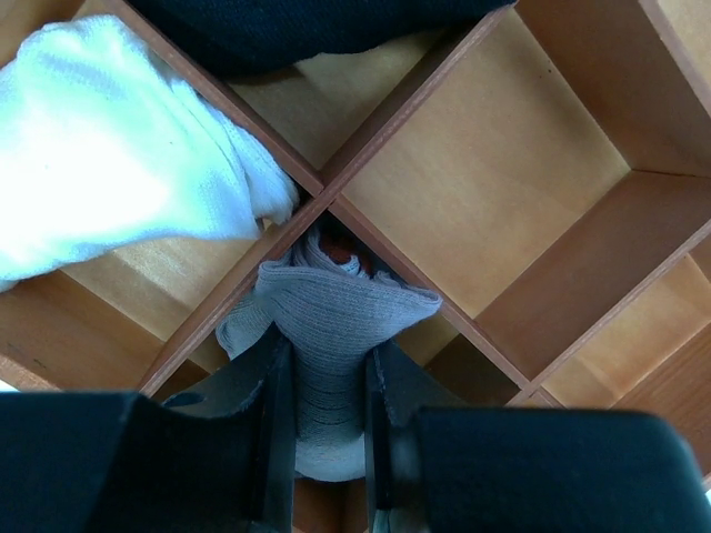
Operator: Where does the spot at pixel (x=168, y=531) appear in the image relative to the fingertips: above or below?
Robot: below
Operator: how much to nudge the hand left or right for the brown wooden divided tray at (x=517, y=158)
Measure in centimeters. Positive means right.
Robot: 6
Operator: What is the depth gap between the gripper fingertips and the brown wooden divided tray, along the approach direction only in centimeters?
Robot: 4
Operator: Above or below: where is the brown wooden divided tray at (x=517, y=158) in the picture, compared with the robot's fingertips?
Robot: above
